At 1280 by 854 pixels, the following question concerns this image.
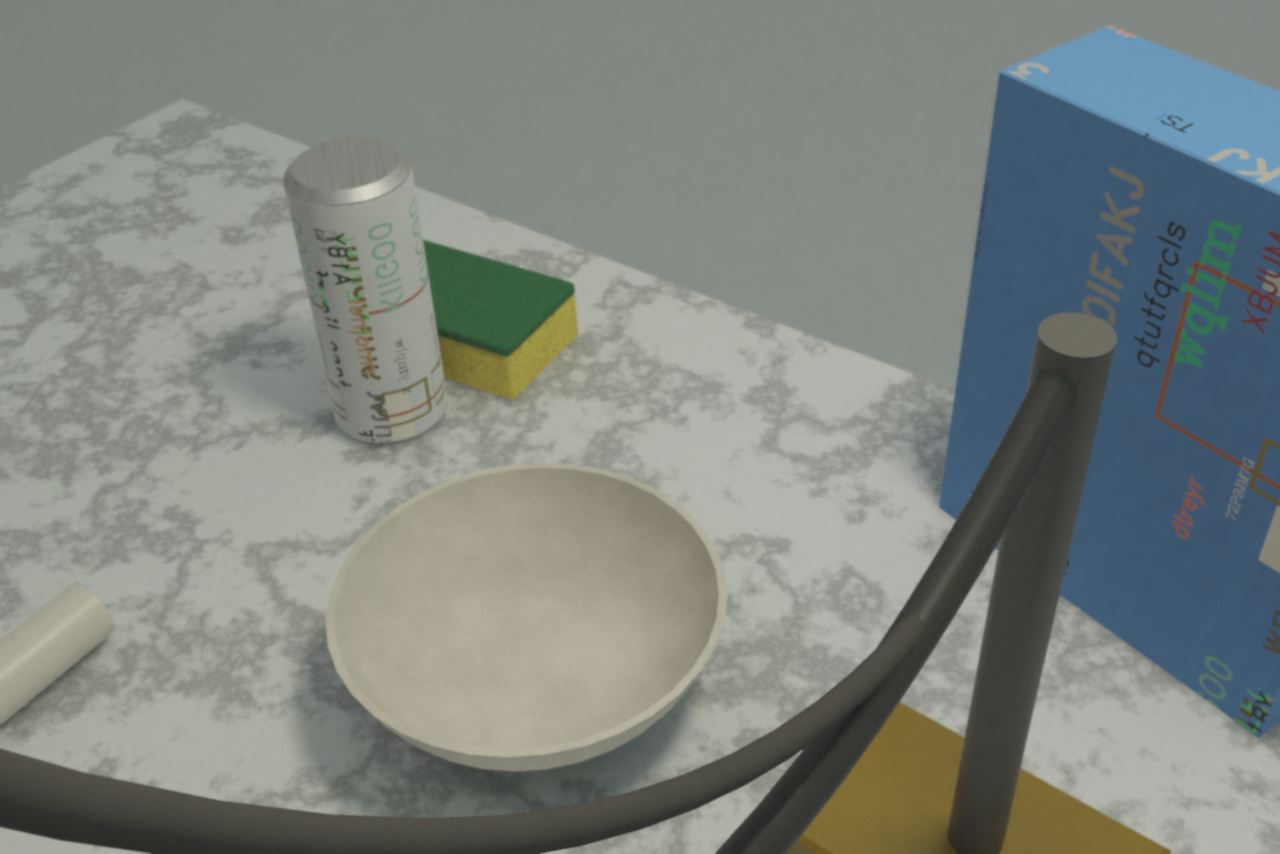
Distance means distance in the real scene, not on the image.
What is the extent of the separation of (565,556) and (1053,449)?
0.265m

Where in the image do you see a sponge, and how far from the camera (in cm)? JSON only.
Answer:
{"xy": [497, 319], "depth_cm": 66.8}

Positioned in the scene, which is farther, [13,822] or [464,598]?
[464,598]

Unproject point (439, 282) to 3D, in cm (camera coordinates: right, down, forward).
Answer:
(-9.9, -7.2, 69.4)

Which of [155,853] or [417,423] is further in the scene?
[417,423]

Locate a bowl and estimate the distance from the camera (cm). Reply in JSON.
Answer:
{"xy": [527, 614], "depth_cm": 55.8}

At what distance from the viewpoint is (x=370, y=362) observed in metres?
0.614

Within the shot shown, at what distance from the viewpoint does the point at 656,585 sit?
1.797 feet

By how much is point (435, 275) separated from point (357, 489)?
12.9 centimetres

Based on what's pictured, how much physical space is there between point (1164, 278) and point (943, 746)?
0.175m

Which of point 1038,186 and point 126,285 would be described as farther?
point 126,285

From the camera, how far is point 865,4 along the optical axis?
8.436 ft

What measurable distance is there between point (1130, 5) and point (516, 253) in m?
2.106

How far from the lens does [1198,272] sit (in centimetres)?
44.2

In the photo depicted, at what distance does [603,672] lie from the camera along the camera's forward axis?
53.4 centimetres

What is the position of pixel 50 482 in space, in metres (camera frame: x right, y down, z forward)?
(-0.268, 0.025, 0.637)

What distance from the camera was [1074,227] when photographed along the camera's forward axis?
476 mm

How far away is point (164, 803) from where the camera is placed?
139 mm

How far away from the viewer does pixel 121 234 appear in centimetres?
80.3
